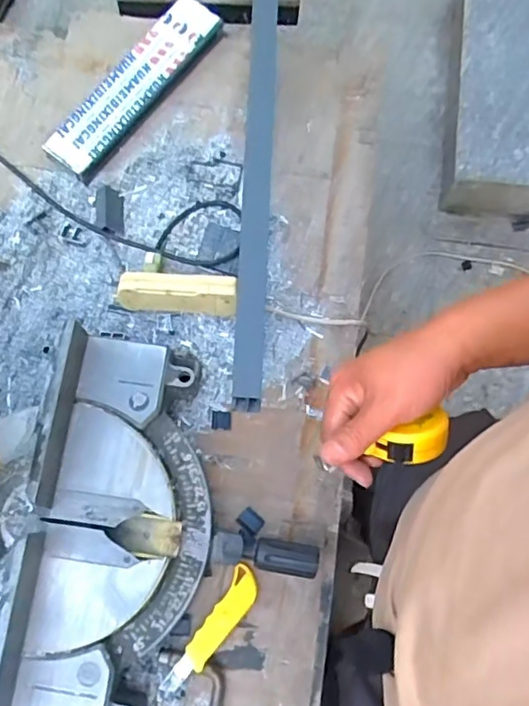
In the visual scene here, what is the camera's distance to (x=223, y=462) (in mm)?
788

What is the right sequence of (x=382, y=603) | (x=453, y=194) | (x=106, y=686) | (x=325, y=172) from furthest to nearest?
(x=453, y=194) > (x=325, y=172) > (x=106, y=686) > (x=382, y=603)

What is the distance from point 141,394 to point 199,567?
223 mm

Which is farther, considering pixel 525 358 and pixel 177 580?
pixel 177 580

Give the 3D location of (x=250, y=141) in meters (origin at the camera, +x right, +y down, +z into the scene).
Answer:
(-0.023, -0.320, 0.941)

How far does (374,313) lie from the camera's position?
1686 millimetres

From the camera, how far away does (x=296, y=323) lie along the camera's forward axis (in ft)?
2.79

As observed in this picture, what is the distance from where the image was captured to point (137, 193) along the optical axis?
3.000 ft

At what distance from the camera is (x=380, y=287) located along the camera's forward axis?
1663mm

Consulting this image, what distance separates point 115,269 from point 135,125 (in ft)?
0.77

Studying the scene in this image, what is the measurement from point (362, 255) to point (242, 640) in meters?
0.55

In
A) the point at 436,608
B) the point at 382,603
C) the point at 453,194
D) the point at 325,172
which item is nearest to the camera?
the point at 436,608

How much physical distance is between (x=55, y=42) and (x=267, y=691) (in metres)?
1.03

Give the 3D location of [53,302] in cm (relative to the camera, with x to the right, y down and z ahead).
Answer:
(-30.3, -7.2, 84.4)

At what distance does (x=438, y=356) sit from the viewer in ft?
1.54

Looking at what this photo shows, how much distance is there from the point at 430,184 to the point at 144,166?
3.567ft

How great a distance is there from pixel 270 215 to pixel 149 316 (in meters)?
0.24

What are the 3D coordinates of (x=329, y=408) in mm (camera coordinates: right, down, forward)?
(54, 47, 500)

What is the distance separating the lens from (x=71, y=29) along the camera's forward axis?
39.67 inches

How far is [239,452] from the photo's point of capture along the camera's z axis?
31.13 inches

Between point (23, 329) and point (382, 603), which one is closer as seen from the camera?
point (382, 603)

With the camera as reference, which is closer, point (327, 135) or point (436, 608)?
point (436, 608)

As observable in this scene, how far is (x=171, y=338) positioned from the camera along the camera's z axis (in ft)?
2.74
